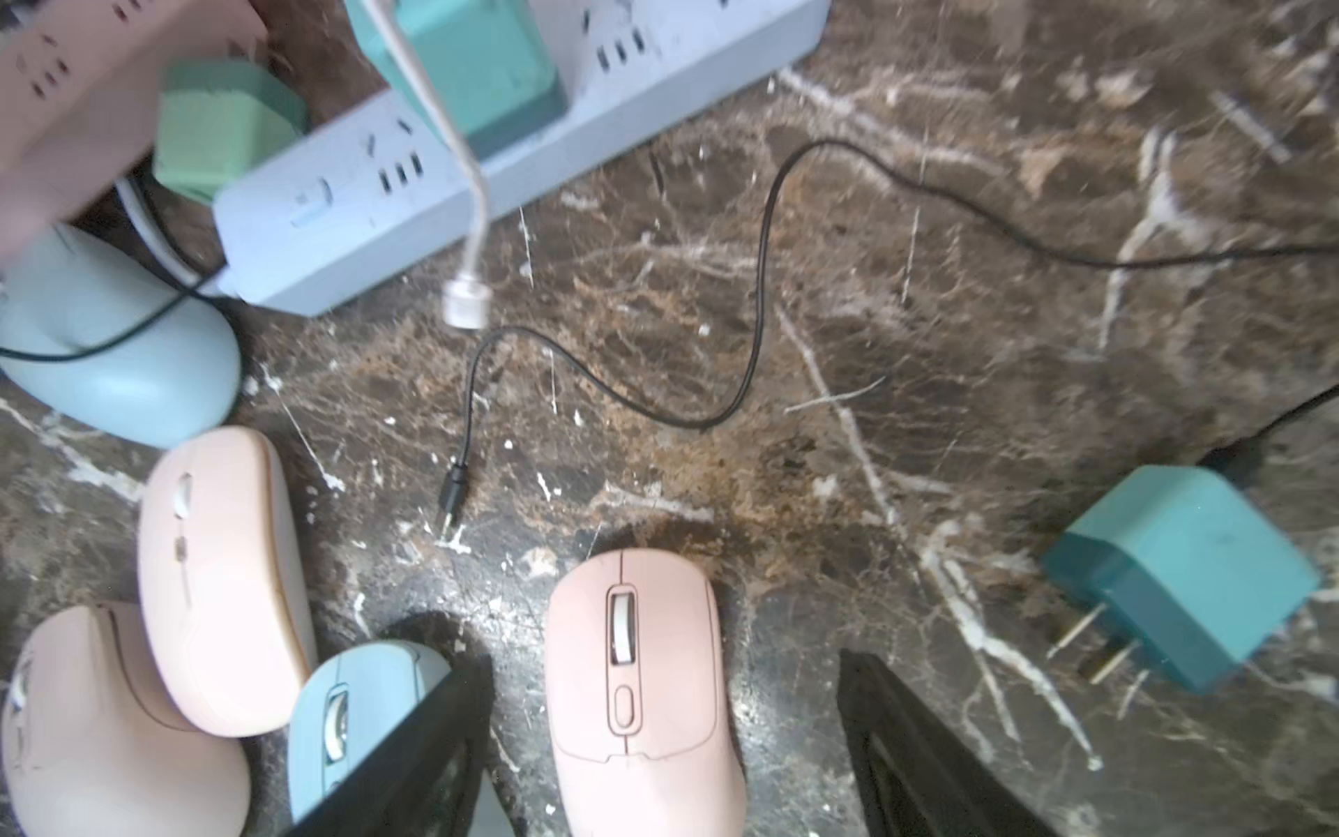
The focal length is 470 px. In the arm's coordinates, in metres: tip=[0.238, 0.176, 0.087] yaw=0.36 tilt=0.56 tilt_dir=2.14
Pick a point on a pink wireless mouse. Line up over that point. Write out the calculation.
Pink wireless mouse: at (634, 678)
Where the gripper would land: (691, 602)
Offset right in the image ≈ -0.016 m
Offset up in the image ≈ -0.020 m
Image right, in the arm's axes = (cos(yaw), sin(yaw)) = (cos(0.36), sin(0.36)) = (0.936, 0.352)
Image up, in the arm's axes = (-sin(yaw), cos(yaw)) = (-0.352, 0.936)
Move = offset right × image right + offset up × image up = -0.016 × (0.936, 0.352) + (-0.020) × (-0.352, 0.936) = (-0.008, -0.024) m
Goal = tip + move = (0.238, 0.176) + (-0.008, -0.024) = (0.230, 0.152) m
Distance to move = √((-0.008)² + (-0.024)²) = 0.025 m
Already lined up (within 0.02 m)? 0.025 ≥ 0.02, so no
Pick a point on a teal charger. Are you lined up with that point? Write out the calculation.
Teal charger: at (1192, 577)
Where the gripper would land: (691, 602)
Offset right in the image ≈ 0.137 m
Offset up in the image ≈ 0.012 m
Image right, in the arm's axes = (cos(yaw), sin(yaw)) = (cos(0.36), sin(0.36)) = (0.936, 0.352)
Image up, in the arm's axes = (-sin(yaw), cos(yaw)) = (-0.352, 0.936)
Move = offset right × image right + offset up × image up = 0.137 × (0.936, 0.352) + 0.012 × (-0.352, 0.936) = (0.124, 0.059) m
Goal = tip + move = (0.238, 0.176) + (0.124, 0.059) = (0.362, 0.235) m
Distance to move = √(0.124² + 0.059²) = 0.137 m
Lined up (within 0.02 m)? 0.137 ≥ 0.02, so no
